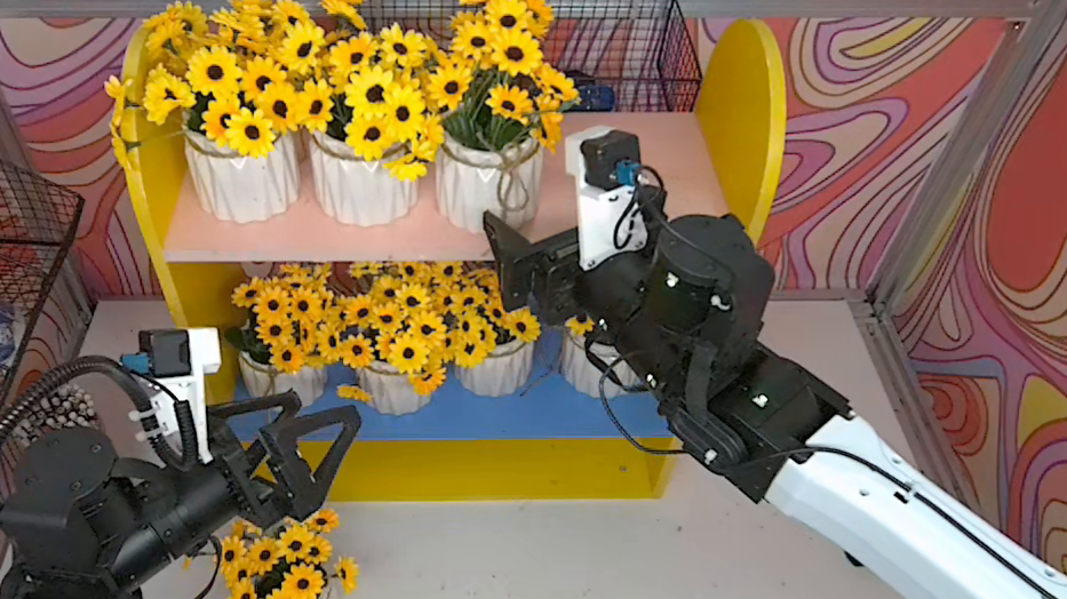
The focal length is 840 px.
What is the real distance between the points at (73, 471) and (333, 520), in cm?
39.8
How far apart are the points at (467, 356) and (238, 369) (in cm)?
25.0
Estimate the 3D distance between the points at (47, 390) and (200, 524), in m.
0.157
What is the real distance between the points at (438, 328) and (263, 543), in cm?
27.1
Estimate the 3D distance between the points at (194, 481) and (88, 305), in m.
0.783
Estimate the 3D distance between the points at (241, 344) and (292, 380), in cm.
6.3
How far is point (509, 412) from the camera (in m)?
0.922
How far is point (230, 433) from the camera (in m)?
0.601
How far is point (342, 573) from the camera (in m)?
0.816
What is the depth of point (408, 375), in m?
0.804
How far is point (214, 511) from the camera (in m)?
0.563
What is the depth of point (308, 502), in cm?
55.9
